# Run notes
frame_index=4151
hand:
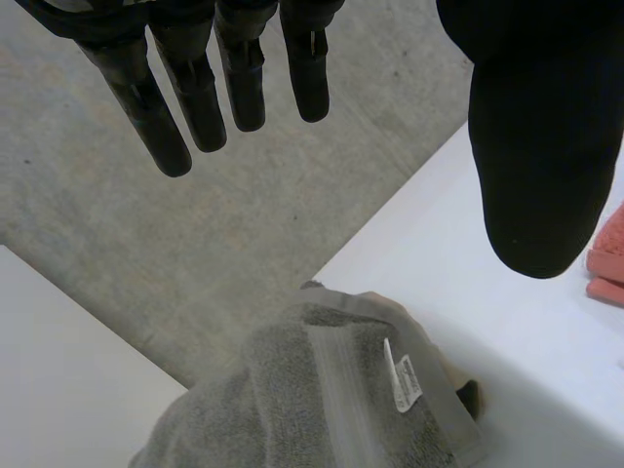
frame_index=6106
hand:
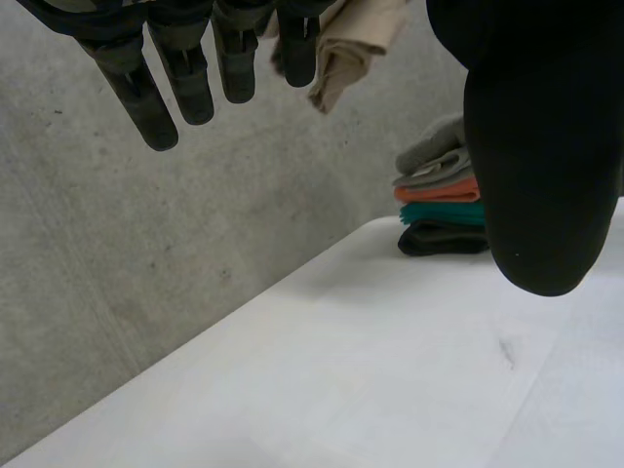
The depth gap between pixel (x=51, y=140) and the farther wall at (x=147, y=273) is 0.085 meters.
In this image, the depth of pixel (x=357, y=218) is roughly 0.978 meters.
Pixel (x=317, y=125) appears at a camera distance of 0.895 meters.
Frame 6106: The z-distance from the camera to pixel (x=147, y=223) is 0.650 meters.
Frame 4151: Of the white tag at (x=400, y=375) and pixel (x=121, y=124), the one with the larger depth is pixel (x=121, y=124).
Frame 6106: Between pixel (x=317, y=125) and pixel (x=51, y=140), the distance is 0.532 meters.
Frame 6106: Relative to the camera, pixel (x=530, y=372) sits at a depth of 0.342 meters.
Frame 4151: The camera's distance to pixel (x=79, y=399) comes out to 0.510 meters.
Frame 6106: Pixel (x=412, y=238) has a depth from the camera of 0.649 meters.
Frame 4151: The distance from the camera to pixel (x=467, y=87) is 0.702 meters.
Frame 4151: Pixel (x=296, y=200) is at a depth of 0.680 meters.
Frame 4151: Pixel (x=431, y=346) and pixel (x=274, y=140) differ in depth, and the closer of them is pixel (x=431, y=346).
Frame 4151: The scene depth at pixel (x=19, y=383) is 0.468 meters.
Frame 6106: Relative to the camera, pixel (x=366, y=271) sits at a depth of 0.689 meters.
